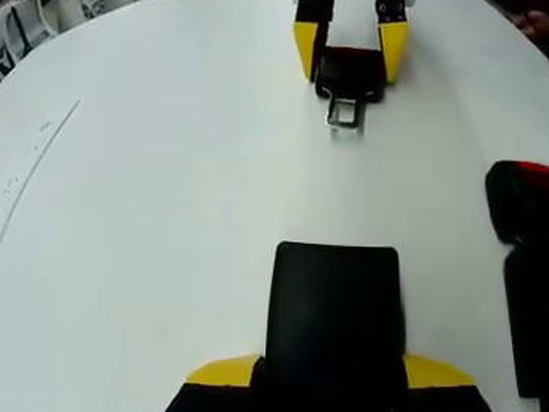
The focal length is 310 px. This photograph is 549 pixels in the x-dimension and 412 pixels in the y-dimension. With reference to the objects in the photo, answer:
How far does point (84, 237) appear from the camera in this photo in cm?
18.5

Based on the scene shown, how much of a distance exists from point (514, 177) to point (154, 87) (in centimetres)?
30.3

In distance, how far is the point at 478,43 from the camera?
0.859 feet

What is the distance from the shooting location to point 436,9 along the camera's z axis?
0.328 metres

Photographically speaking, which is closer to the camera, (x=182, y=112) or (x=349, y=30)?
(x=182, y=112)

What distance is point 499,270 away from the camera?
12.6 centimetres

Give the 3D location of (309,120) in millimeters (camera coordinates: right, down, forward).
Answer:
(23, -59, 211)

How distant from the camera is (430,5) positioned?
0.338 meters

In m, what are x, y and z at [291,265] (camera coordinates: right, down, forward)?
(0.006, 0.022, 0.113)

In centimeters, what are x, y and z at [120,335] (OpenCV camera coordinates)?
(-8.5, 6.7, 14.2)

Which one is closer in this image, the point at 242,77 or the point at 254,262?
the point at 254,262

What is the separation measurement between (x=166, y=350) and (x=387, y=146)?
0.172m

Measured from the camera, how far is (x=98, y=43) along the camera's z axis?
436 millimetres

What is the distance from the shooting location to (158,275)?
0.523 feet

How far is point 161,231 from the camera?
176 mm

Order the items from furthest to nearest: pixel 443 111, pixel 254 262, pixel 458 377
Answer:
1. pixel 443 111
2. pixel 254 262
3. pixel 458 377

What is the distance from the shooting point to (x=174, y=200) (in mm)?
188

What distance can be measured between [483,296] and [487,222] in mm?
45

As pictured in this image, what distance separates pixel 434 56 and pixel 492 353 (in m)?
0.262

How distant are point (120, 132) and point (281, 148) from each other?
150mm

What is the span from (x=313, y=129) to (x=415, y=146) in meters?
0.068

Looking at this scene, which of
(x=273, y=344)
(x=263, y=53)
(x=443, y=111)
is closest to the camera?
(x=273, y=344)
